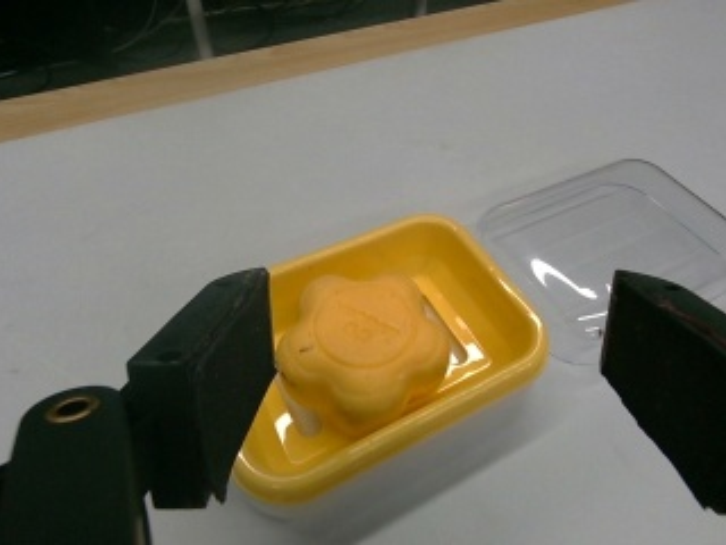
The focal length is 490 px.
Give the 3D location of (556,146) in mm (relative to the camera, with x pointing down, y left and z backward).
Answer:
(-85, -131, -326)

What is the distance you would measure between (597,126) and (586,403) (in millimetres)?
220

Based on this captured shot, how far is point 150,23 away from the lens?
1478mm

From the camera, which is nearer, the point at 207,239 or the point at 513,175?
the point at 207,239

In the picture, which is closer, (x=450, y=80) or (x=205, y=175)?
(x=205, y=175)

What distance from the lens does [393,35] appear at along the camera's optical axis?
447 mm

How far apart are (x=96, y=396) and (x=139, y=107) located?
35.7 centimetres

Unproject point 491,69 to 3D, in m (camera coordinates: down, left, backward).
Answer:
(-0.163, -0.103, -0.389)

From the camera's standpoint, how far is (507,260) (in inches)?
10.29

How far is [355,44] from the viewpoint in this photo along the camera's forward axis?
1.438ft

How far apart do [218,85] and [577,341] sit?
0.329m

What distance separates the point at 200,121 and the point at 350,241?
179 millimetres

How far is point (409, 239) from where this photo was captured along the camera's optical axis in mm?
232

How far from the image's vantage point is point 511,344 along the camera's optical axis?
203mm

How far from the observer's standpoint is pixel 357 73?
0.379 metres

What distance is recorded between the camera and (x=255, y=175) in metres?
0.303

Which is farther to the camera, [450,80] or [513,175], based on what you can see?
[450,80]

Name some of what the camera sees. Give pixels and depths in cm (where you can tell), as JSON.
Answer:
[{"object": "orange soap", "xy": [366, 346], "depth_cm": 17.6}, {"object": "yellow dish", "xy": [500, 312], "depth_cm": 20.9}, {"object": "clear lid", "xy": [620, 244]}]
